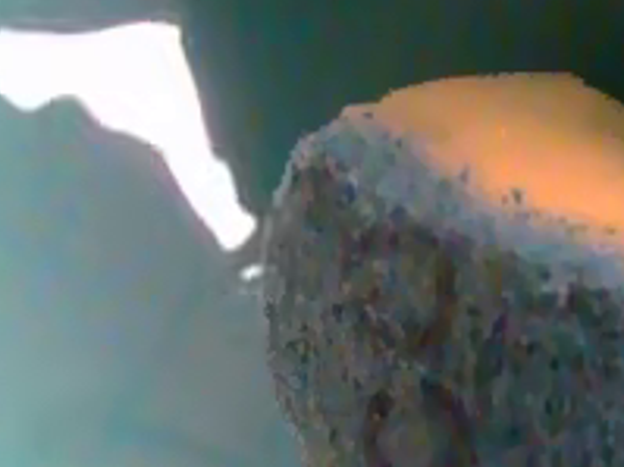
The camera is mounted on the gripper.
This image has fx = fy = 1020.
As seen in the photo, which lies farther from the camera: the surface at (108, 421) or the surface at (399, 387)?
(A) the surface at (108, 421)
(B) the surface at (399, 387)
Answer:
A
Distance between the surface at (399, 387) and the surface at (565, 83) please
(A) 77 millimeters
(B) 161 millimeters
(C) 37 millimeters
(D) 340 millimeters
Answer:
C
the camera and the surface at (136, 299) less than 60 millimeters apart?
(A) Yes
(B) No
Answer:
B
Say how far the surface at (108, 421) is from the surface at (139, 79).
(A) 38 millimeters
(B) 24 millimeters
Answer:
A
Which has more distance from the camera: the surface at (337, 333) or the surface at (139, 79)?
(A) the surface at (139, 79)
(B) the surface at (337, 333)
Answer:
A
